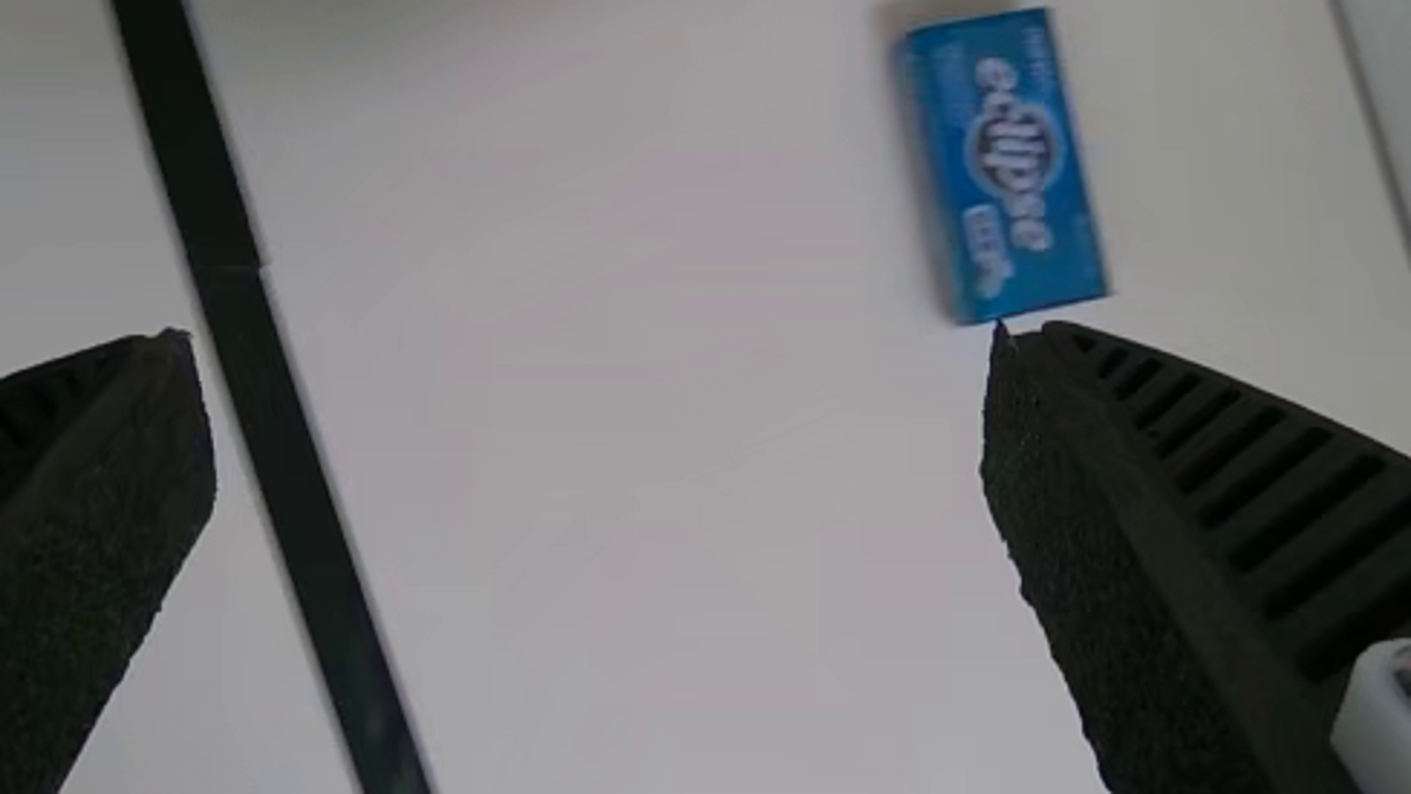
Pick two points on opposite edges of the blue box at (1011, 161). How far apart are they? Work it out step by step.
Physical size ≈ 3.9 cm
Edge pixels: (929, 180), (1078, 147)
Size in pixels = √((1078 - 929)² + (180 - 147)²) = 153 px
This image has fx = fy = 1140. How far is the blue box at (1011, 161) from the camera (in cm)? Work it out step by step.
Distance = focal length · physical size / size in pixels = 1140 · 3.9 / 153 = 29.1 cm
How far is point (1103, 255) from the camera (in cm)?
28.8
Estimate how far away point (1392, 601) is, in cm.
7.2
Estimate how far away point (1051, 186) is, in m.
0.287
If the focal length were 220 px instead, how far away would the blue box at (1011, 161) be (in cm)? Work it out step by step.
Distance = focal length · physical size / size in pixels = 220 · 3.9 / 153 = 5.6 cm
